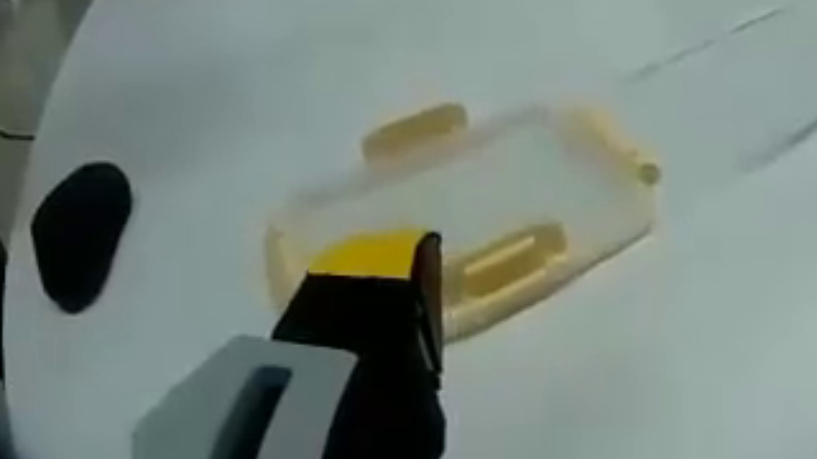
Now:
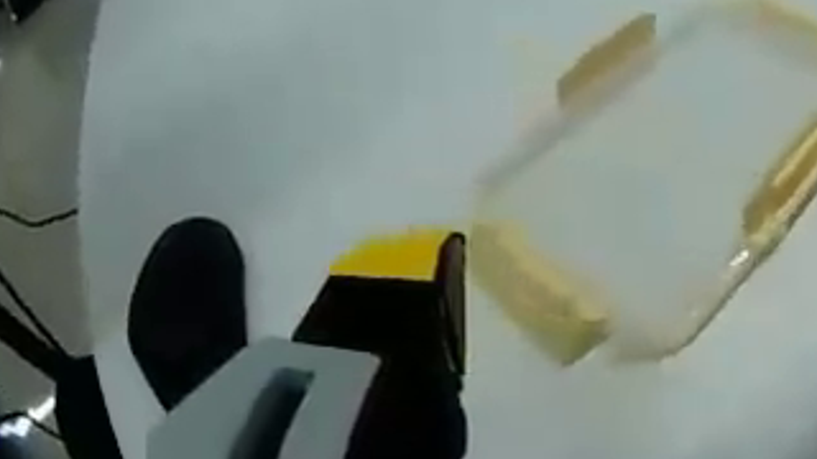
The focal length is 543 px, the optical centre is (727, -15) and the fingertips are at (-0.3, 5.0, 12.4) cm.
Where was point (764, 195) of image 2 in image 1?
[453, 279]
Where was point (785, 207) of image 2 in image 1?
[487, 299]
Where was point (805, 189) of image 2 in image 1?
[521, 290]
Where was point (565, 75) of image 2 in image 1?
[369, 137]
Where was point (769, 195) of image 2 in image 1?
[458, 281]
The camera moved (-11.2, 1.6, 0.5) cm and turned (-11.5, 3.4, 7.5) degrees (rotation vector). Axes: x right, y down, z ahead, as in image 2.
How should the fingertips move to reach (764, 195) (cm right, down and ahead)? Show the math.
Same point in image 1: (453, 279)
Lens distortion: too large to triangulate
Estimated depth: about 17.6 cm
Right of the camera: about 1.3 cm
Down from the camera: about 7.2 cm
Offset = (right, down, depth) - fingertips = (1.3, 7.2, 17.6) - (-0.3, 5.0, 12.4) = (1.6, 2.2, 5.2) cm
Would closing now pinch that exact spot? no
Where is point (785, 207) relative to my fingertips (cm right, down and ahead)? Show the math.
Same point in image 1: (487, 299)
Lens distortion: too large to triangulate
Estimated depth: about 18.6 cm
Right of the camera: about 2.1 cm
Down from the camera: about 8.1 cm
Offset = (right, down, depth) - fingertips = (2.1, 8.1, 18.6) - (-0.3, 5.0, 12.4) = (2.4, 3.1, 6.2) cm
Would closing now pinch that exact spot? no
